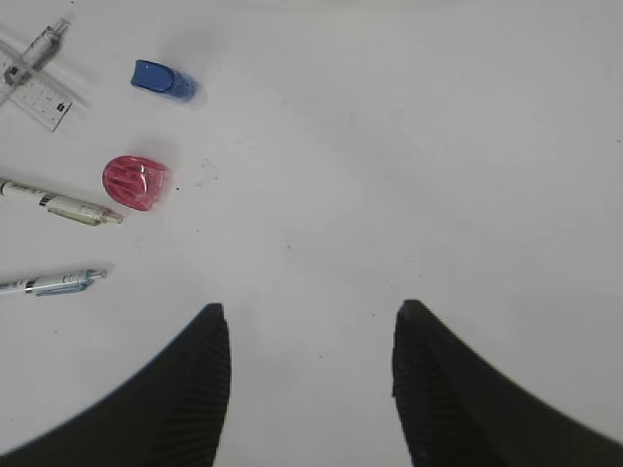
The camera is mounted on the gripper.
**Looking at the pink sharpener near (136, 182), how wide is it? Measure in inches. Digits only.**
1.7

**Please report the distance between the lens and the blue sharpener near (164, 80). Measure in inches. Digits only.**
12.7

